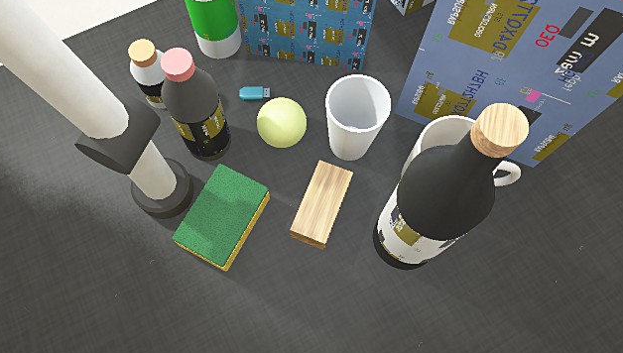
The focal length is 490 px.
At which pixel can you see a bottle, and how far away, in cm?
[447, 190], 36.9 cm

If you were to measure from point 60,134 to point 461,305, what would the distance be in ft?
1.776

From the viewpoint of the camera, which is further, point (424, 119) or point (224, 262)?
point (424, 119)

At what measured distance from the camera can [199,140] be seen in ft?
1.815

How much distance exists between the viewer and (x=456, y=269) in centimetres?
57.3

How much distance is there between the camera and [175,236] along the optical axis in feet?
1.778

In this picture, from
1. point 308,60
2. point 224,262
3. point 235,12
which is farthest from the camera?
point 308,60

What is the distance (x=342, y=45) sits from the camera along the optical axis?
0.619 meters

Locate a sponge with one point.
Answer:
[222, 216]

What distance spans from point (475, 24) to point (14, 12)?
0.370 metres

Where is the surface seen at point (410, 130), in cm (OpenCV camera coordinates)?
(12.8, -6.0, 63.5)

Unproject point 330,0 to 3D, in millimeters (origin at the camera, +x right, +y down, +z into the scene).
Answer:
(21, -198, 547)

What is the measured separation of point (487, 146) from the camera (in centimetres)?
30.5

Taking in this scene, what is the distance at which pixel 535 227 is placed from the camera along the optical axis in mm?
593

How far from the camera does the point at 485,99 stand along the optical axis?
539mm

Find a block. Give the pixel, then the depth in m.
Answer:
(320, 204), 0.561 m

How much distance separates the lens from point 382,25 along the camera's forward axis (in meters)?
0.693

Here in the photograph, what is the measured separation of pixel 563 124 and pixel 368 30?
240 mm

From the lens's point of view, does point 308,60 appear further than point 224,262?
Yes

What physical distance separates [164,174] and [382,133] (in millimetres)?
281

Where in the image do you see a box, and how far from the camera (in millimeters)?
(554, 31), 420 millimeters
